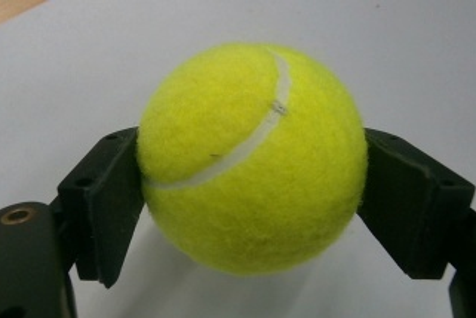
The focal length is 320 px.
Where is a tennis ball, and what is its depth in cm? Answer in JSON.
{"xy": [251, 144], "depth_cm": 7.8}
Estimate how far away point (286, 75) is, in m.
0.082
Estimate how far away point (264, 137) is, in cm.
7.7
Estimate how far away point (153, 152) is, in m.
0.091
